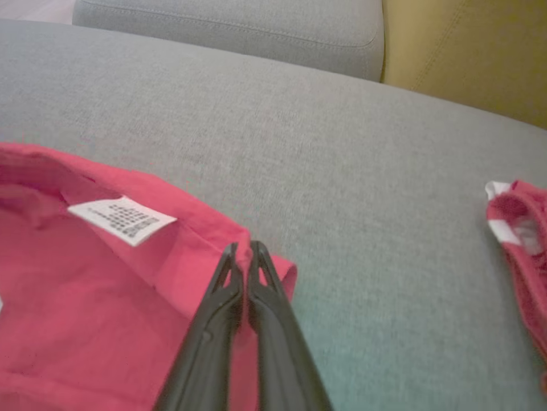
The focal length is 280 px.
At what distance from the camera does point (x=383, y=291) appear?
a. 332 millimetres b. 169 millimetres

b

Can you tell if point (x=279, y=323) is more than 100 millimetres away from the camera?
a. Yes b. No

b

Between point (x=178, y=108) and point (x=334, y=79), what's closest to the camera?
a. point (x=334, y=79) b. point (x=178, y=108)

b

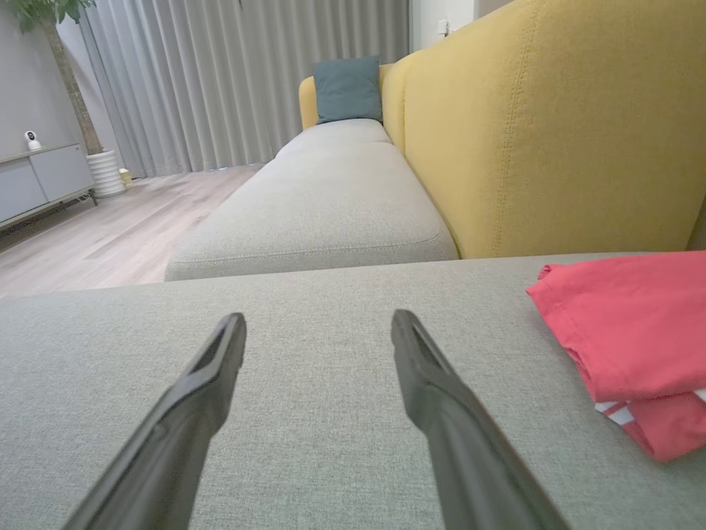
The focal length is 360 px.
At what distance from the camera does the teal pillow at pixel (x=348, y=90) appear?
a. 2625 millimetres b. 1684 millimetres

a

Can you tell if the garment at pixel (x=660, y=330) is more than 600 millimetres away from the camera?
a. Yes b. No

b

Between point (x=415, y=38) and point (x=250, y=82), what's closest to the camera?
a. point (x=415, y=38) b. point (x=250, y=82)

a

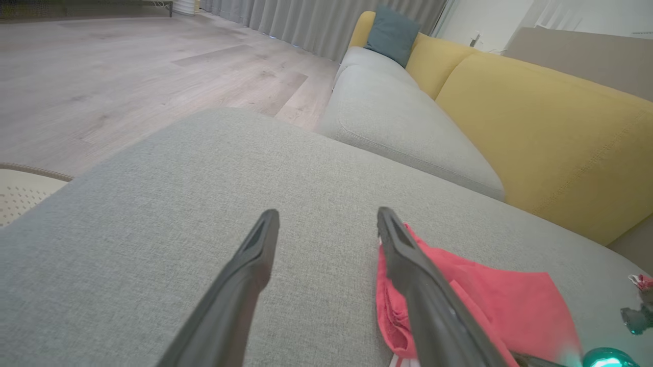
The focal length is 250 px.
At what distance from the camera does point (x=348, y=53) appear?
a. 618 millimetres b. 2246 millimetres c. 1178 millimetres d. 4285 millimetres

b

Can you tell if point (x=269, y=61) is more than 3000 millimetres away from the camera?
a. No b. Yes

a

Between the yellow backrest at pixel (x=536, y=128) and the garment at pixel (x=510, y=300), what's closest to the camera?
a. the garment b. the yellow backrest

a

